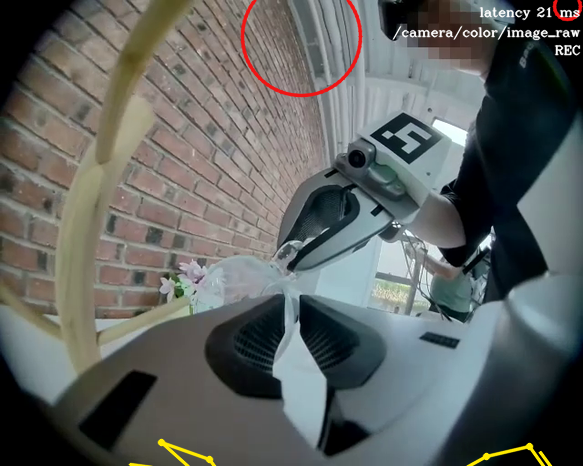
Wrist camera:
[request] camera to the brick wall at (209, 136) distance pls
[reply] I'd estimate 0.345 metres.
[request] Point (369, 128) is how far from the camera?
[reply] Around 0.109 metres.
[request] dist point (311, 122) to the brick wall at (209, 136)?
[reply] It's about 1.132 metres.
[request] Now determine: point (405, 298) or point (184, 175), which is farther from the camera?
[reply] The more distant is point (405, 298).
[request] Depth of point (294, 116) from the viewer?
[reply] The depth is 0.784 metres.
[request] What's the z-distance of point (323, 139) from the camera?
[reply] Around 1.580 metres.
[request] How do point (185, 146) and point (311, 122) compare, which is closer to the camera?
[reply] Point (185, 146), by the look of it.
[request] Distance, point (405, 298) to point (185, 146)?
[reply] About 3.696 metres.
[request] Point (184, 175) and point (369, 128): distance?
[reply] The distance is about 0.430 metres.
